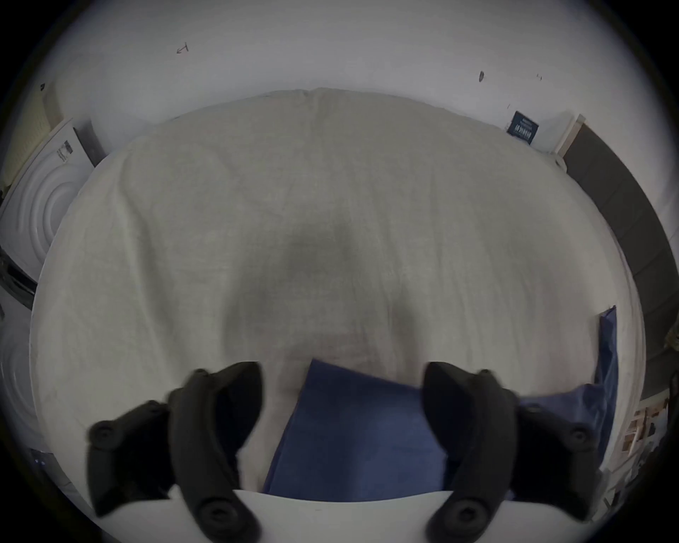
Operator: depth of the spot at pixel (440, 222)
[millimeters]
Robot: That's 181 mm.
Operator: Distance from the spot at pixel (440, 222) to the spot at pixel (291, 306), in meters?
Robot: 0.159 m or so.
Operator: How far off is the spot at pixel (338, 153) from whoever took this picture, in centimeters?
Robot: Maybe 22.5 cm.
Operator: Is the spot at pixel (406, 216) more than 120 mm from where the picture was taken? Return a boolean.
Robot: true
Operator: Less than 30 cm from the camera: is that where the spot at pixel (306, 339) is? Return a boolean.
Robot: true
